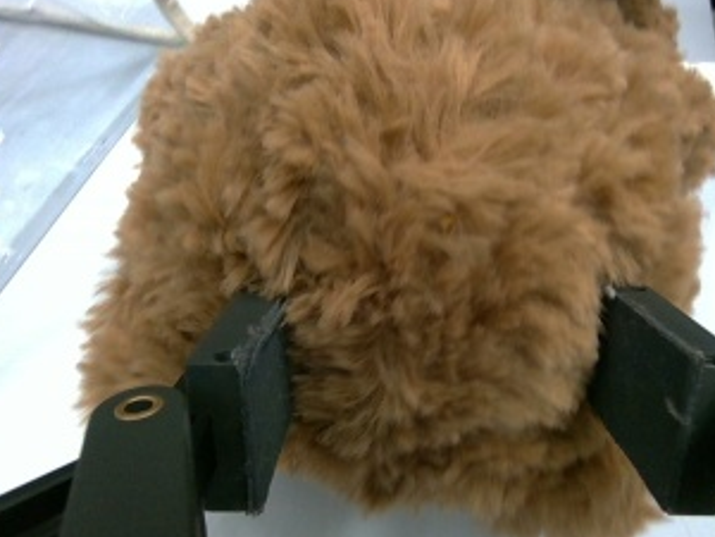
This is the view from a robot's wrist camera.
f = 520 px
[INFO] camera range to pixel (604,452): 9.3 centimeters
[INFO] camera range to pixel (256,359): 7.5 centimeters
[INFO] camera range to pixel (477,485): 9.3 centimeters
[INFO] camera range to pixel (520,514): 9.6 centimeters
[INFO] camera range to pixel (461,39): 8.9 centimeters
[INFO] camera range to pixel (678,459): 7.0 centimeters
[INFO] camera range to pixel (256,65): 9.1 centimeters
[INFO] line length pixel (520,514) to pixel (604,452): 2.0 centimeters
